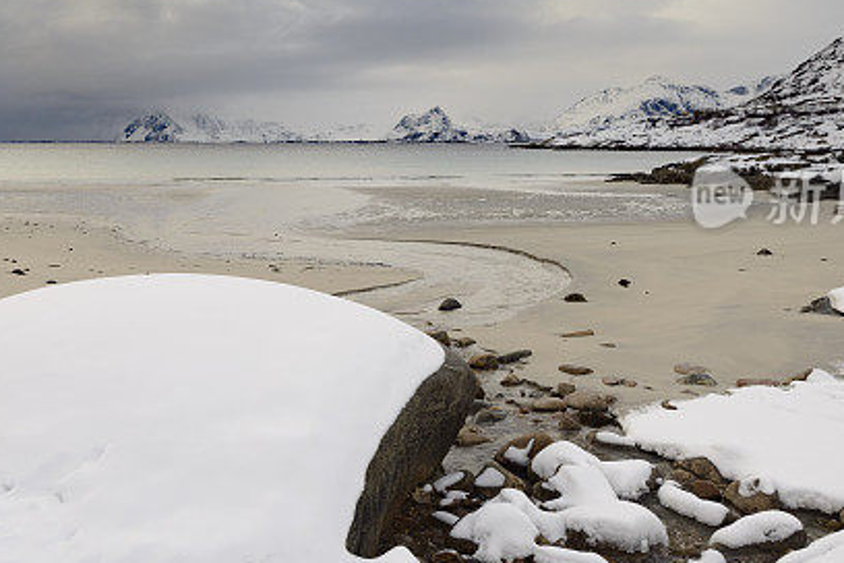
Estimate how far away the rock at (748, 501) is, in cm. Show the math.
Edge pixels: (722, 489), (777, 508)
True span: about 39.4 cm
Apparent span = sqrt((777 - 722)^2 + (508 - 489)^2) = 58 px
Focal length: about 680 px
Distance from the camera = focal length * true span / apparent span = 680 * 39.4 / 58 = 461.9 cm
